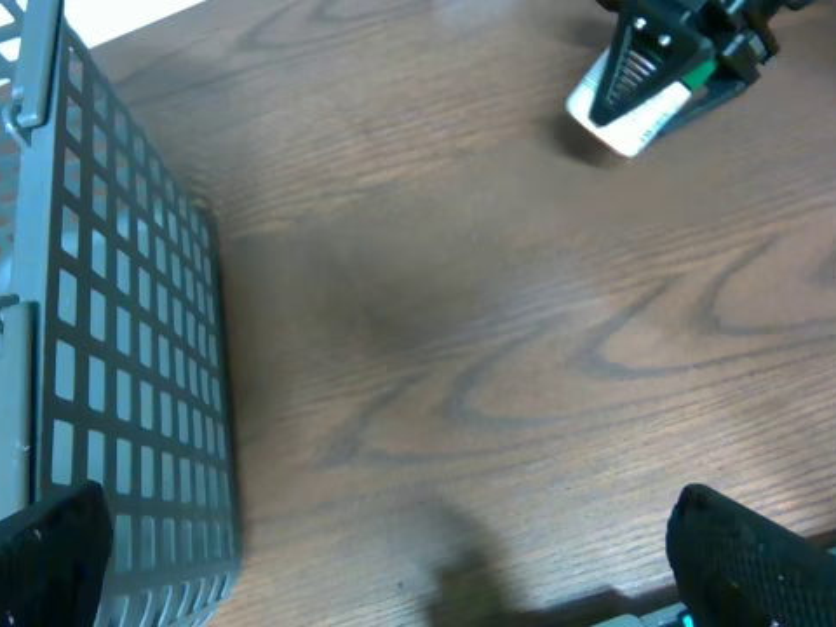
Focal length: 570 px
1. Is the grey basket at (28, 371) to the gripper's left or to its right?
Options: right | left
left
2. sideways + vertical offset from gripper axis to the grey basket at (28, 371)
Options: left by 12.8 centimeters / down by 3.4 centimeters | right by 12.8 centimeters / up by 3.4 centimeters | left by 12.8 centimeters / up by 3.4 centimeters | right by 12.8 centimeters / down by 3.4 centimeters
left by 12.8 centimeters / down by 3.4 centimeters
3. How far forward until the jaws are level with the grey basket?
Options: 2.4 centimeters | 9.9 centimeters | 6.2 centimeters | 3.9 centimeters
9.9 centimeters
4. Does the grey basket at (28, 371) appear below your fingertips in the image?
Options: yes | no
no
